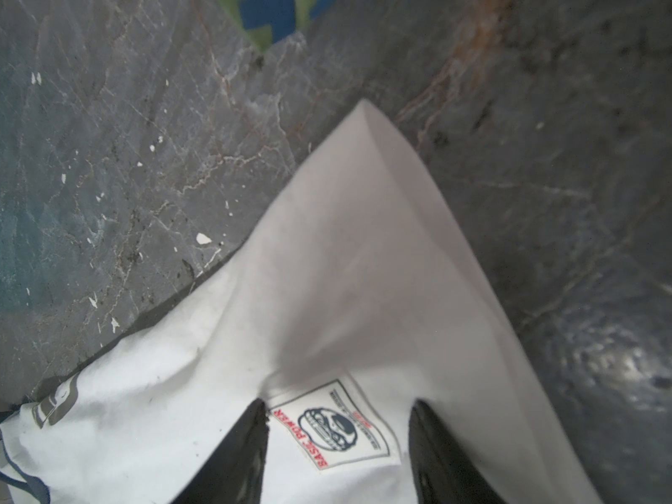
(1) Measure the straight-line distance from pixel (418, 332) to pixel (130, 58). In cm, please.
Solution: 16.0 cm
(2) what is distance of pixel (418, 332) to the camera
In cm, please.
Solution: 8.7 cm
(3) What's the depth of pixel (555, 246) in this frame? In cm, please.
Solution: 6.9 cm
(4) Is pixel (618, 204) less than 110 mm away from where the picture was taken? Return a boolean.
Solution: True
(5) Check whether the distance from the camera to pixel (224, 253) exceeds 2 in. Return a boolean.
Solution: True
